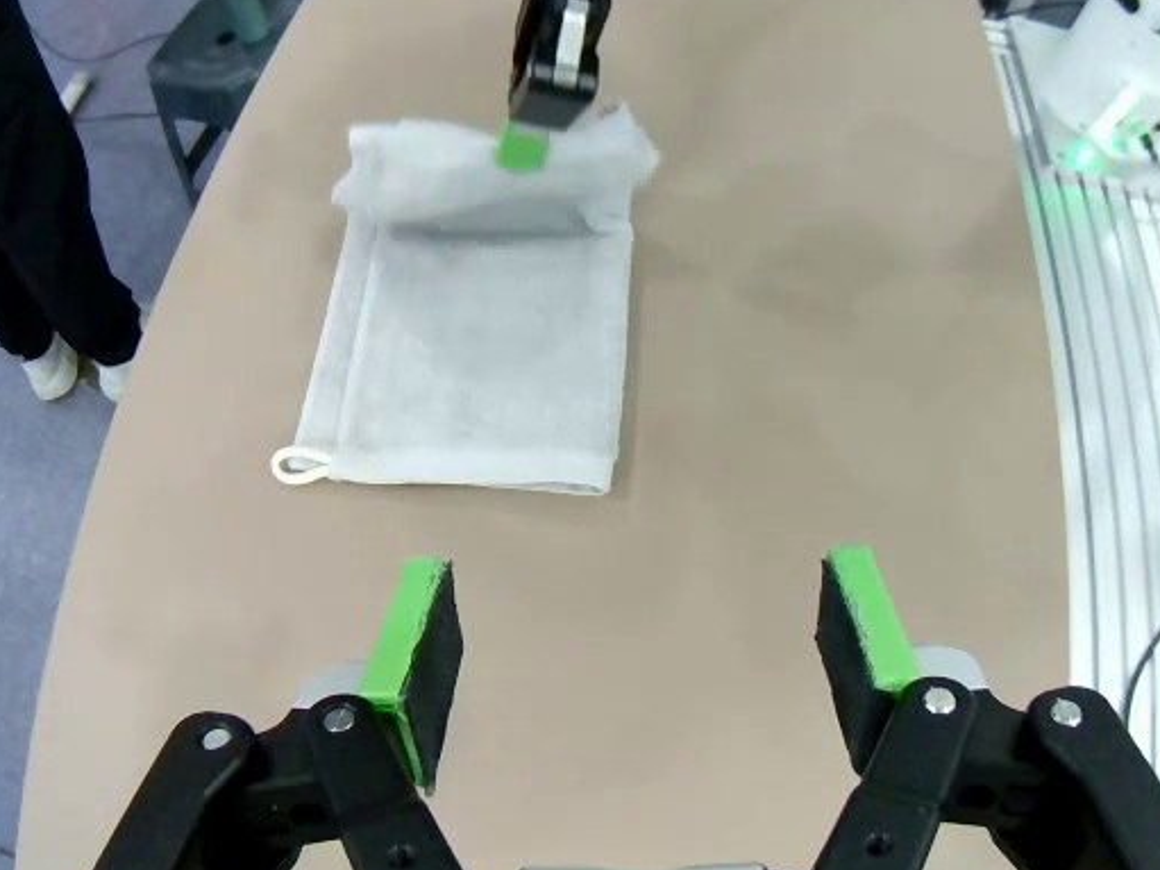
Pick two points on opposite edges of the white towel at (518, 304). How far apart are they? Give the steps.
Real span ≈ 19.0 cm
Endpoints: (334, 279), (627, 320)
Apparent span = √((627 − 334)² + (320 − 279)²) = 296 px
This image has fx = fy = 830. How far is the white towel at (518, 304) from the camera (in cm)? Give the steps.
Distance from the camera = focal length × real span / apparent span = 830 × 19.0 / 296 = 53.3 cm
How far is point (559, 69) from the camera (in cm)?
31.2
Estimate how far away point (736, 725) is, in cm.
39.7
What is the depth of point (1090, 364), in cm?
66.3
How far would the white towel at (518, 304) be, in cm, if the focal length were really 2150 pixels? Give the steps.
Distance from the camera = focal length × real span / apparent span = 2150 × 19.0 / 296 = 138.0 cm
